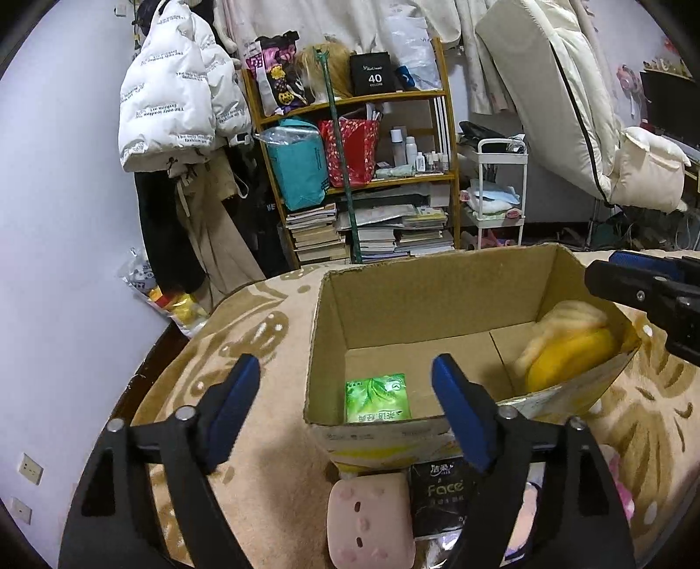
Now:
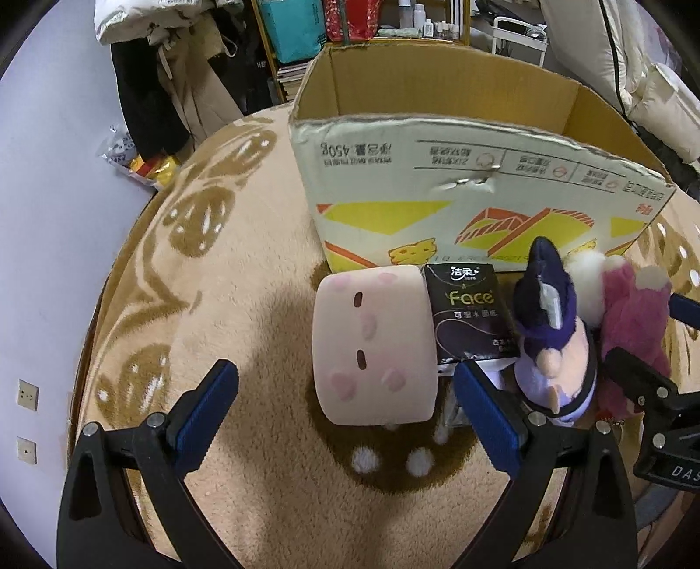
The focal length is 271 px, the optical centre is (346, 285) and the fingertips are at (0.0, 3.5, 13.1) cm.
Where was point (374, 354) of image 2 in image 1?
[368, 539]
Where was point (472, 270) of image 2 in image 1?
[448, 465]
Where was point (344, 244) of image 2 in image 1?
[348, 462]
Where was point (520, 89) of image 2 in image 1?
[502, 273]
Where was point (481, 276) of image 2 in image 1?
[454, 470]
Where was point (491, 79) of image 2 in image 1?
[475, 274]
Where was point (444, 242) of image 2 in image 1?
[423, 455]
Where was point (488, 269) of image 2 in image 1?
[461, 462]
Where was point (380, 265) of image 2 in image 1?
[375, 471]
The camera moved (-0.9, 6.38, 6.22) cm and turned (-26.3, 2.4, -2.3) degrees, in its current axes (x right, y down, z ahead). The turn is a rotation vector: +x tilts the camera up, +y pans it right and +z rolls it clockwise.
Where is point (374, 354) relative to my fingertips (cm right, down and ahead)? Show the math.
In image 1: (368, 539)
Lens distortion: too large to triangulate
Depth by eye: about 10.4 cm
Right of the camera = (x - centre x) * depth / focal length = (374 - 346) * 10.4 / 271 = 1.1 cm
Down from the camera = (y - centre y) * depth / focal length = (354 - 285) * 10.4 / 271 = 2.6 cm
Offset = (right, down, depth) - fingertips = (1.1, 2.6, 10.4) - (0.0, 3.5, 13.1) = (1.1, -0.9, -2.7) cm
Between the fingers? maybe
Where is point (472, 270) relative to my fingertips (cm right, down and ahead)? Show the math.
In image 1: (448, 465)
Lens distortion: too large to triangulate
Depth by eye: about 14.9 cm
Right of the camera: about 7.5 cm
Down from the camera: about -0.9 cm
Offset = (right, down, depth) - fingertips = (7.5, -0.9, 14.9) - (0.0, 3.5, 13.1) = (7.5, -4.4, 1.8) cm
Between the fingers? no
